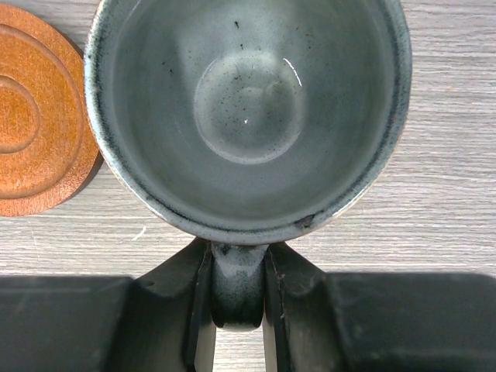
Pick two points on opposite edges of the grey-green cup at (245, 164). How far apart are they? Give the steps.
Real span ≈ 6.8 cm
Opposite edges: (109, 164), (385, 164)
Span in pixels = 385 − 109 = 276 px
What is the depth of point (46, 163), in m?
0.166
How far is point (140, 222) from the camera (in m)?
0.183
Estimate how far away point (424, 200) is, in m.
0.186
